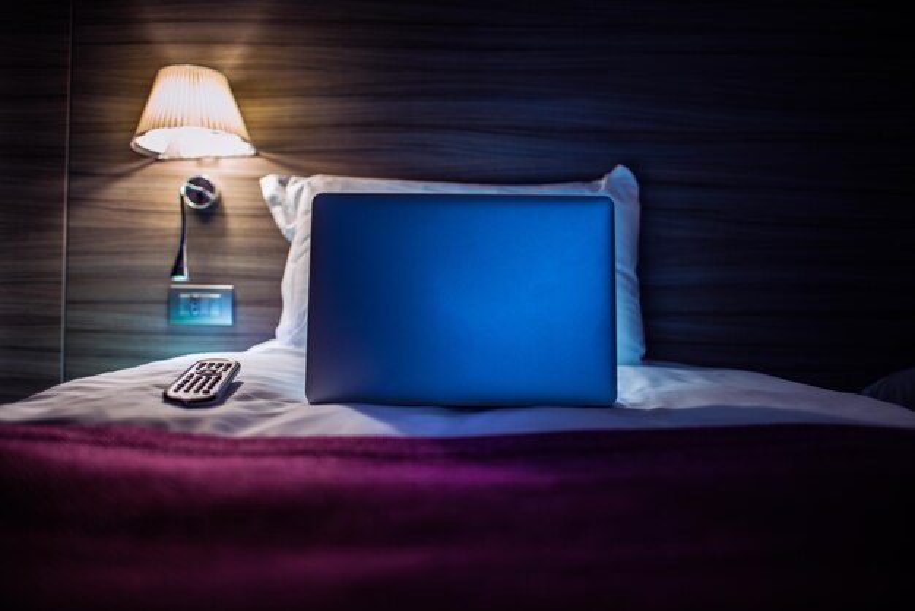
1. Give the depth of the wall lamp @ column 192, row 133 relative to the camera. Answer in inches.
48.5 in, roughly.
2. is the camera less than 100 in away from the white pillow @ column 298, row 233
yes
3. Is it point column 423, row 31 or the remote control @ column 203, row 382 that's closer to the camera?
I'd say the remote control @ column 203, row 382.
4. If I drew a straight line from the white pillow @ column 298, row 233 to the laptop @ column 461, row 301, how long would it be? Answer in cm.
Somewhere around 52.7 cm.
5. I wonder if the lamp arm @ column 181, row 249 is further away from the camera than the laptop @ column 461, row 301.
yes
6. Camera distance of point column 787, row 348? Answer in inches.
Maybe 49.0 in.
